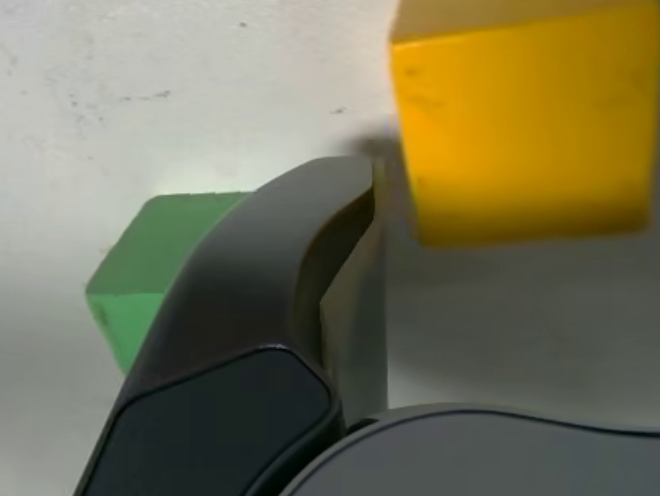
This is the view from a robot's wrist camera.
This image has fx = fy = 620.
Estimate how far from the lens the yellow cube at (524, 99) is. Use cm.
10 cm
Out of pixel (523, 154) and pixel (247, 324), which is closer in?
pixel (247, 324)
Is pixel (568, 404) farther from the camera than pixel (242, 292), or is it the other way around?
pixel (568, 404)
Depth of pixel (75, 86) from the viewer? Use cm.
15 cm
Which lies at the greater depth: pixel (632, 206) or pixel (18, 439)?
pixel (18, 439)
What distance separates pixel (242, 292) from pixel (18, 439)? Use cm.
22 cm
